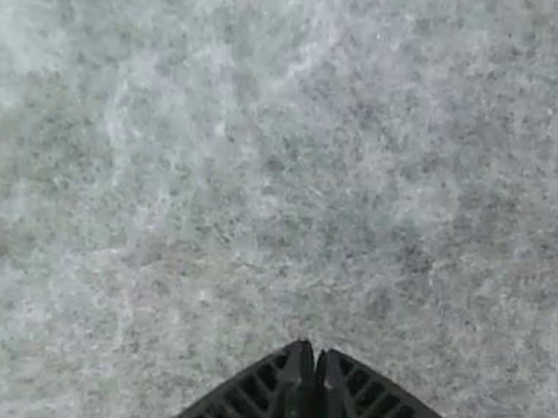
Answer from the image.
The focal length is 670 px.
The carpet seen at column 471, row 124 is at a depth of 5.8 in.
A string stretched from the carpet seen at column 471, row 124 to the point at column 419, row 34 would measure 0.9 in.
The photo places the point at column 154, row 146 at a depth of 5.7 in.
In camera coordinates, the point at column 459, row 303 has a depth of 5.7 in.
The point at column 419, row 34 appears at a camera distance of 5.8 in.
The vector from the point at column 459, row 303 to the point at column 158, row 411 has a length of 2.7 in.
